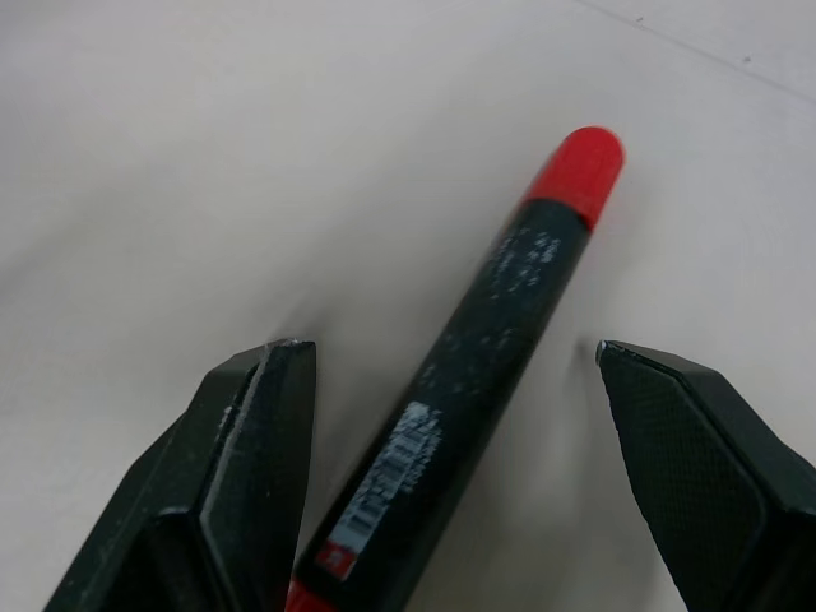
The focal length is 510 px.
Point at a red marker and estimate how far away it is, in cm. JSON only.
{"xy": [364, 560], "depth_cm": 7.2}
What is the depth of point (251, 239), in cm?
11.3
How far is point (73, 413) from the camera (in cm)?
9.3
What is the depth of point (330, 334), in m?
0.107
